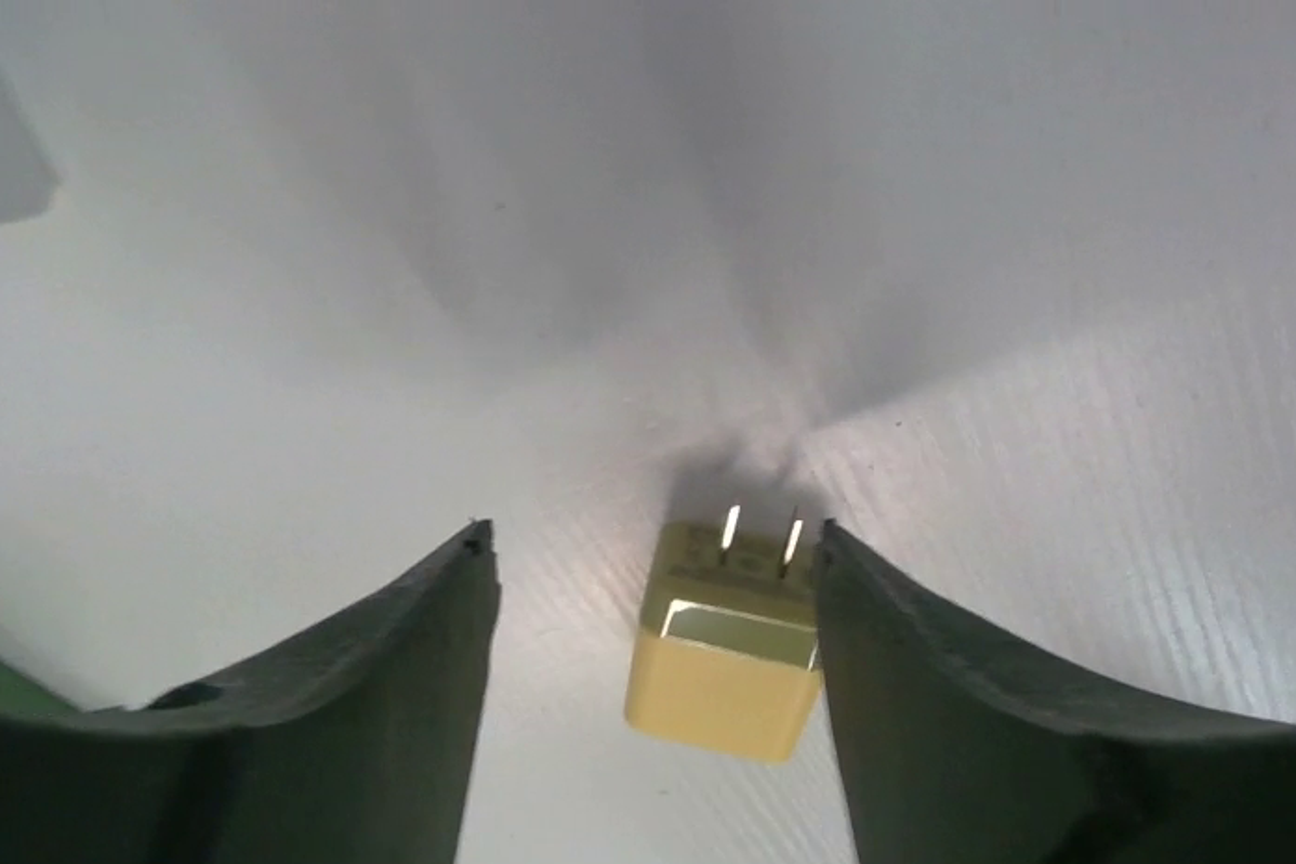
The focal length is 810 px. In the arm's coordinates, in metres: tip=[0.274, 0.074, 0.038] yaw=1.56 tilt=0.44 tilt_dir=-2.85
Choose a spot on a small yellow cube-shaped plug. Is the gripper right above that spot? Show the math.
Small yellow cube-shaped plug: at (727, 658)
Going straight down, the gripper lands at: (677, 454)
Gap right in the picture ≈ 0.014 m
Gap up in the picture ≈ -0.033 m
Picture right, in the arm's axes = (cos(yaw), sin(yaw)) = (cos(1.56), sin(1.56)) = (0.011, 1.000)
Picture up, in the arm's axes = (-sin(yaw), cos(yaw)) = (-1.000, 0.011)
Move = gap right · picture right + gap up · picture up = 0.014 · (0.011, 1.000) + (-0.033) · (-1.000, 0.011) = (0.033, 0.014) m
New position = tip + move = (0.274, 0.074) + (0.033, 0.014) = (0.307, 0.088) m
Length of the move = √(0.033² + 0.014²) = 0.036 m
Lined up (within 0.02 m)? 0.036 ≥ 0.02, so no
